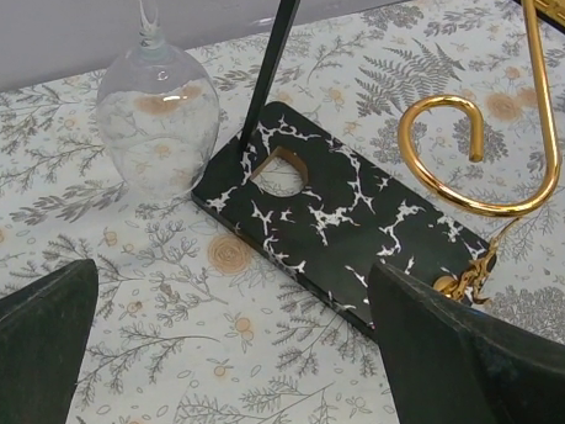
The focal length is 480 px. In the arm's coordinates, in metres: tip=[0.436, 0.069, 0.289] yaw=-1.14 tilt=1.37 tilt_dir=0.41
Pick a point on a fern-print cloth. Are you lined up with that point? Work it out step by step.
Fern-print cloth: at (229, 392)
Going straight down, the gripper lands at: (211, 394)
Error right in the picture ≈ 0.014 m
Error up in the picture ≈ 0.002 m
Picture right, in the arm's axes = (cos(yaw), sin(yaw)) = (cos(-1.14), sin(-1.14)) = (0.418, -0.909)
Picture up, in the arm's axes = (-sin(yaw), cos(yaw)) = (0.909, 0.418)
Move = error right × picture right + error up × picture up = 0.014 × (0.418, -0.909) + 0.002 × (0.909, 0.418) = (0.008, -0.012) m
Target = tip + move = (0.436, 0.069) + (0.008, -0.012) = (0.444, 0.057) m
Length of the move = √(0.008² + (-0.012)²) = 0.014 m
Lined up (within 0.02 m)? 0.014 < 0.02, so yes
